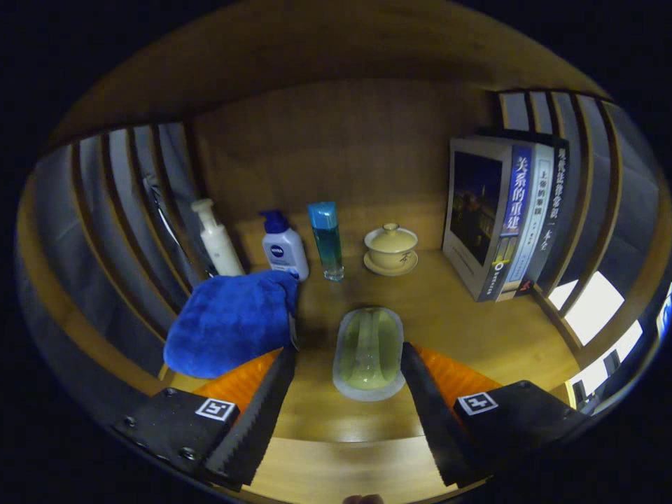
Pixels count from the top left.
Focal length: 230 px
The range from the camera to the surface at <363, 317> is 9.4 inches.
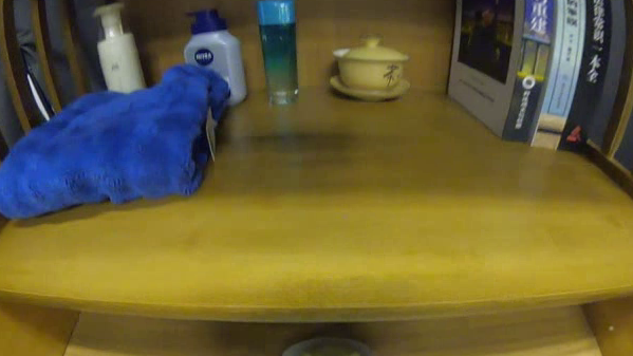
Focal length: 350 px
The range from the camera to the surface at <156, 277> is 6.4 inches.
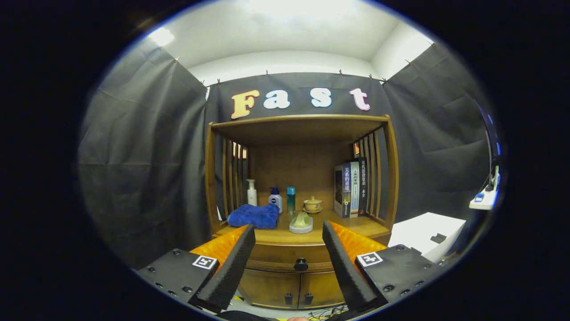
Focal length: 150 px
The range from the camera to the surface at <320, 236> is 15.8 inches.
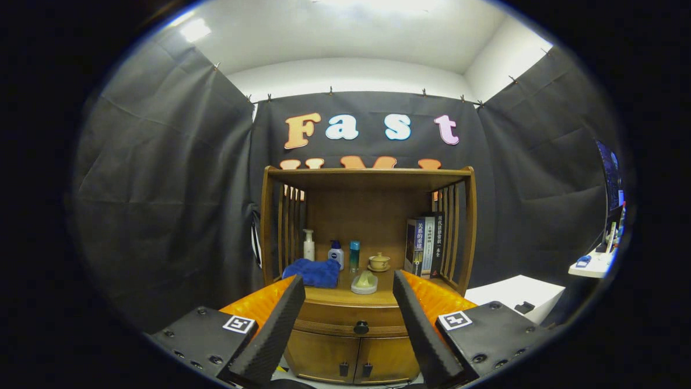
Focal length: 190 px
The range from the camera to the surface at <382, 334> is 15.2 inches.
